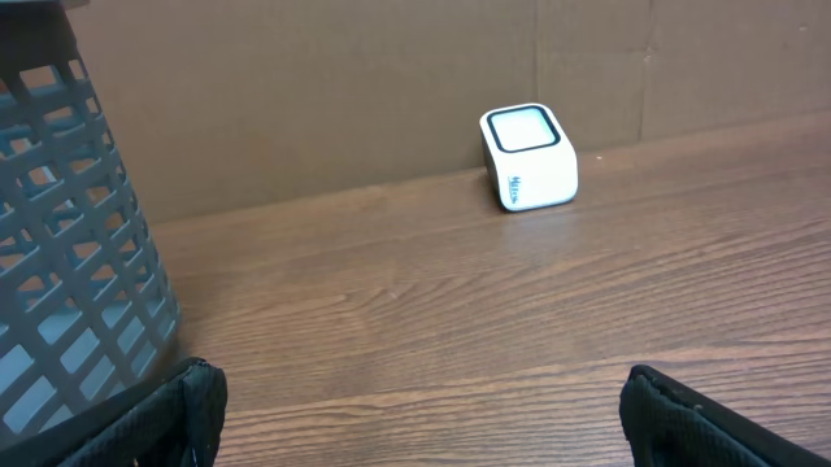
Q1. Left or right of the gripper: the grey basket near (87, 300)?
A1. Going by the photo, left.

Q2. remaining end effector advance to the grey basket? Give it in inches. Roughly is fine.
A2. About 5 inches.

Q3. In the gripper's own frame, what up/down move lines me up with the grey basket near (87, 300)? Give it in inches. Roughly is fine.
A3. You'd move 3 inches down.

